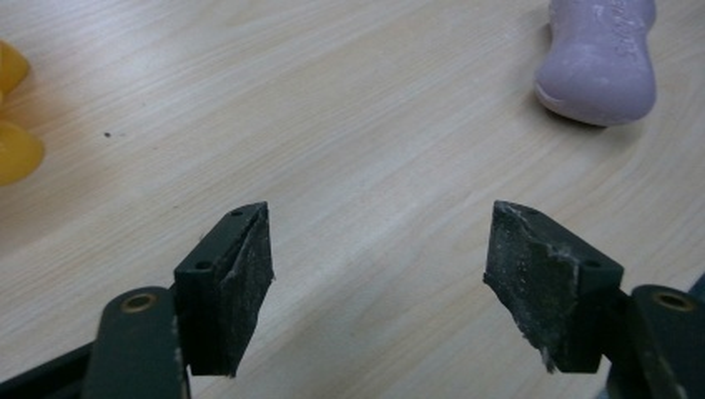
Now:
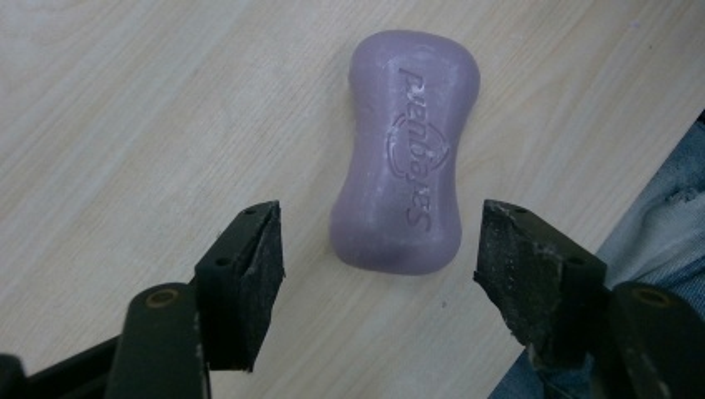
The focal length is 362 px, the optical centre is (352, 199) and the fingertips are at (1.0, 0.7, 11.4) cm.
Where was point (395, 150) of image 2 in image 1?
[602, 16]
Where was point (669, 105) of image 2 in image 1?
out of view
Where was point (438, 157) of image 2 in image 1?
[636, 26]
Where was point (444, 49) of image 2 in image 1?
out of view
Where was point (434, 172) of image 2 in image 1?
[635, 33]
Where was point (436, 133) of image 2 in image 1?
[634, 14]
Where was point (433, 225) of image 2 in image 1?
[638, 59]
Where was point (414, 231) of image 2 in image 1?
[624, 60]
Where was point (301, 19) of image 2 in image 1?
out of view
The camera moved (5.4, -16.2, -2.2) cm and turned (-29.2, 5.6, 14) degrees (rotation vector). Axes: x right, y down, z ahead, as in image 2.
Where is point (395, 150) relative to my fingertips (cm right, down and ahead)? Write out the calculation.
In image 1: (602, 16)
Lens distortion: small
With the camera's turn undone = (602, 16) rotated by (29.2, -5.6, -14) degrees = (583, -407)
Shift in y = -407 - 150 = -557 px
Pixels from centre = -407 - 199 = -606 px
Depth = (focal length * move down - pixels from centre * move ahead) / shift = (362 * (-16.2) - (-606) * (-2.2)) / (-557) = (-5864.4 - 1333.2) / (-557) = -7197.6 / (-557) = 12.9 cm
Right of the camera = (x - centre x) * depth / focal length = (395 - 352) * 12.9 / 362 = 1.5 cm
Down from the camera = (y - centre y) * depth / focal length = (150 - 199) * 12.9 / 362 = -1.7 cm
From the fingertips = (right, down, depth) - fingertips = (1.5, -1.7, 12.9) - (1.0, 0.7, 11.4) = (0.5, -2.4, 1.5) cm
Between the fingers? no
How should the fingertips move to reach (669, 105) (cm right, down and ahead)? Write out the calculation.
In image 1: out of view, so can't triangulate
Depth ≈ 16.9 cm
Right of the camera ≈ 14.9 cm
Down from the camera ≈ -4.5 cm
From the fingertips = (right, down, depth) - fingertips = (14.9, -4.5, 16.9) - (1.0, 0.7, 11.4) = (13.9, -5.2, 5.5) cm
Between the fingers? no
